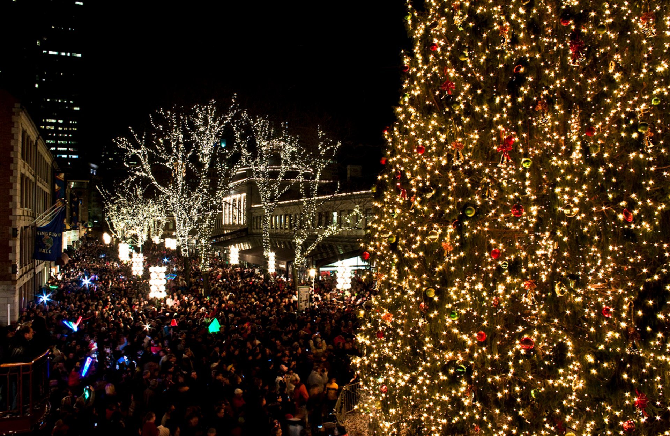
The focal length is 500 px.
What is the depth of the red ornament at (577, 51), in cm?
555.1
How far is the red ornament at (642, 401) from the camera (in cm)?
500.4
